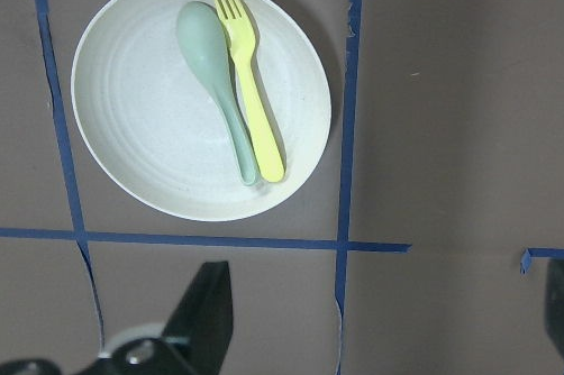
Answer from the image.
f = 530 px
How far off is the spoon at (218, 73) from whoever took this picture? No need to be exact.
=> 401 millimeters
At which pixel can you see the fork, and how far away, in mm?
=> (252, 95), 414 millimeters
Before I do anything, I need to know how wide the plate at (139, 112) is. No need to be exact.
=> 198 millimeters
